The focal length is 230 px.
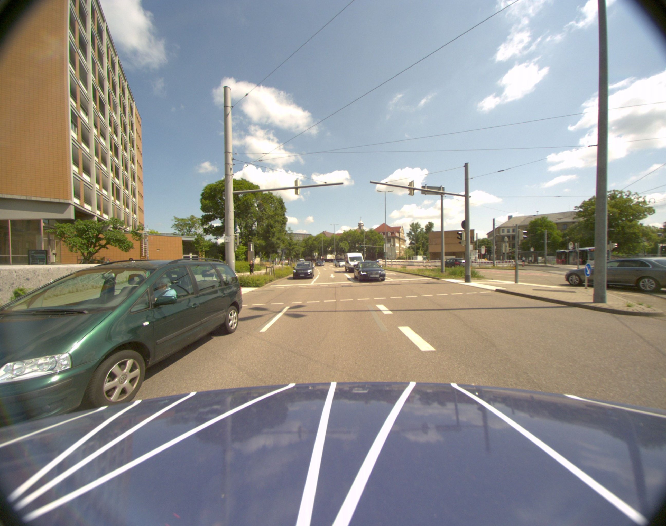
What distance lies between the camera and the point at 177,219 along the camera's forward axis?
73774 millimetres

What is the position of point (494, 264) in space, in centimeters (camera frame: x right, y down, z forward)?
(2300, -9, 3357)

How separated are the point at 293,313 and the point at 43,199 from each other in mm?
31663

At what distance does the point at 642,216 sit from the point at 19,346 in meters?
111

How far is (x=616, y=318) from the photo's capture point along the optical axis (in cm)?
594

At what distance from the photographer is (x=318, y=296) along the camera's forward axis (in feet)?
38.5

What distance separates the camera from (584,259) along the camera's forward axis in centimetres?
3846

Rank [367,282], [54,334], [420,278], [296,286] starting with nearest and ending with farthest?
[54,334]
[296,286]
[367,282]
[420,278]

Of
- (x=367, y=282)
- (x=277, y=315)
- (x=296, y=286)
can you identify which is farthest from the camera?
(x=367, y=282)

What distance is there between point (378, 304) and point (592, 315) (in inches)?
237

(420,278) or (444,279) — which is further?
(420,278)

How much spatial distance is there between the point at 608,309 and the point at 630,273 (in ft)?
20.8

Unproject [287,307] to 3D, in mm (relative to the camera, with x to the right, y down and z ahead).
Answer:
(-1815, 1627, 9027)

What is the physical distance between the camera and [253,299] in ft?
37.4

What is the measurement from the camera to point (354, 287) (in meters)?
14.7

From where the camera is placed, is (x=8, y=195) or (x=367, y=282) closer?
(x=367, y=282)

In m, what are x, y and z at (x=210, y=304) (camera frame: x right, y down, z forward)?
(-2.41, 0.76, 4.55)

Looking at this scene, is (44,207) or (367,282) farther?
(44,207)

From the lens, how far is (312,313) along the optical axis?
786 centimetres

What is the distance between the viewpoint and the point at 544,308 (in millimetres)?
7473

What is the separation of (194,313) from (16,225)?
40.6 metres

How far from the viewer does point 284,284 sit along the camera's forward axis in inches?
713

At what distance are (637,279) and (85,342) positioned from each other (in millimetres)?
17192
